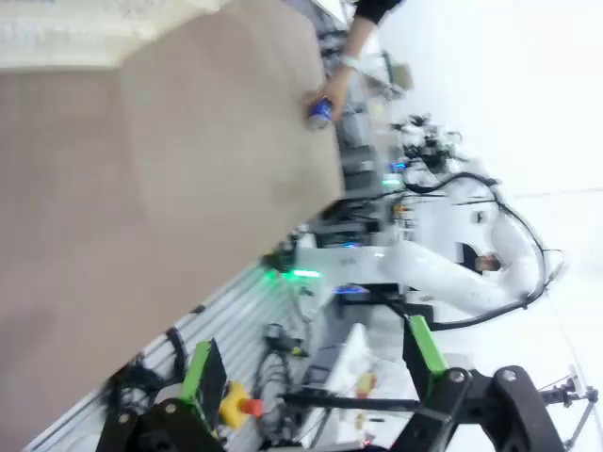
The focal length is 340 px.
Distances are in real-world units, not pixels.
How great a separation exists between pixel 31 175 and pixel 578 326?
13.680 ft

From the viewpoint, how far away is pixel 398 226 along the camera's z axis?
2.817m

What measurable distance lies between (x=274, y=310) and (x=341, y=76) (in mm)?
674

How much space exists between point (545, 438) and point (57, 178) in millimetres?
399

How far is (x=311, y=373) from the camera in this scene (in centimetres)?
112.2

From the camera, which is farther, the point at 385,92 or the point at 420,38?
the point at 420,38

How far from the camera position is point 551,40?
9.194 ft

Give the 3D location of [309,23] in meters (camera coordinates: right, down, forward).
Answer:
(0.023, -0.661, 0.947)

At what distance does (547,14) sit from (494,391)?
15.326 feet

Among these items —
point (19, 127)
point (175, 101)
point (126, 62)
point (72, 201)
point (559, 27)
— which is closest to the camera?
point (19, 127)

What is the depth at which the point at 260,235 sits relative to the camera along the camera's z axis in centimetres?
63.9

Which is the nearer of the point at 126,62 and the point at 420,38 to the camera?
the point at 126,62

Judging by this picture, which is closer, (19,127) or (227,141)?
(19,127)

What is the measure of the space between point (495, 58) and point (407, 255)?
3.785m

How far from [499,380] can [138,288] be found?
387 millimetres

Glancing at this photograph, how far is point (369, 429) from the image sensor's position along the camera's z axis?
1324 millimetres

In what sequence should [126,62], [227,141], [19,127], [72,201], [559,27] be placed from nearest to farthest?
[19,127] → [72,201] → [126,62] → [227,141] → [559,27]

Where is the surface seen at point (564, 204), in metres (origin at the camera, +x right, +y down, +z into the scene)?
(3.238, -0.330, 3.335)

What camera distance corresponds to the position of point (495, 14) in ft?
9.957

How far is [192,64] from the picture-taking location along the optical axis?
0.475m

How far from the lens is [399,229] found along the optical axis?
2.835 m

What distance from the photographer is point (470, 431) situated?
1.902 metres

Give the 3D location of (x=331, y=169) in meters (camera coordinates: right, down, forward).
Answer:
(0.088, -0.190, 1.024)
